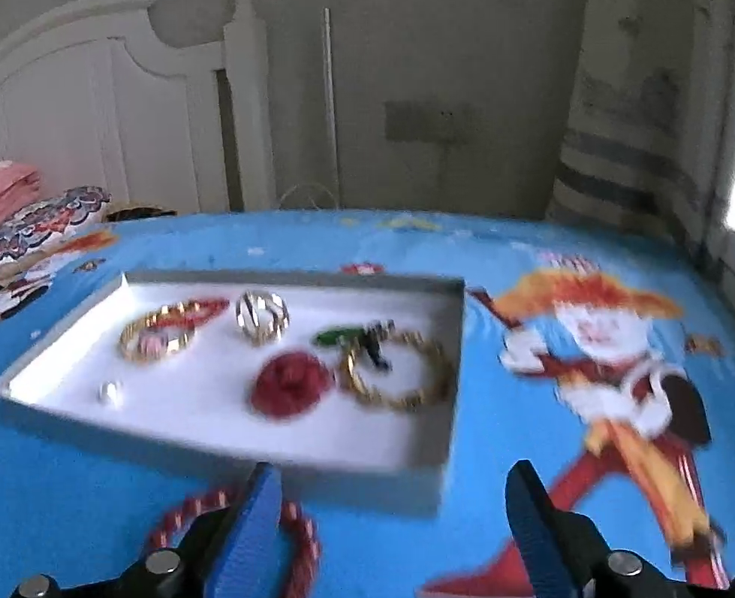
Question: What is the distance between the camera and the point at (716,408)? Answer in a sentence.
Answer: The point at (716,408) appears at a camera distance of 9.0 in.

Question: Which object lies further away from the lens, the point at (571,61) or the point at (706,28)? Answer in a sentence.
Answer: Looking at the point at (571,61) and the point at (706,28), the one further back is the point at (571,61).

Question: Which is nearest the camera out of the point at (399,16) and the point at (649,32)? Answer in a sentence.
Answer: Looking at the point at (399,16) and the point at (649,32), the camera sits closer to the point at (649,32).

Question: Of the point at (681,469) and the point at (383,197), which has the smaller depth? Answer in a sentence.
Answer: In the depth comparison of the point at (681,469) and the point at (383,197), the closer one is the point at (681,469).

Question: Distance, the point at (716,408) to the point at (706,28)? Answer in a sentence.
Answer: The Euclidean distance from the point at (716,408) to the point at (706,28) measures 18.0 in.

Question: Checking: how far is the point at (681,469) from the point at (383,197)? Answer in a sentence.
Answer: As the crow flies, the point at (681,469) to the point at (383,197) is 36.0 in.

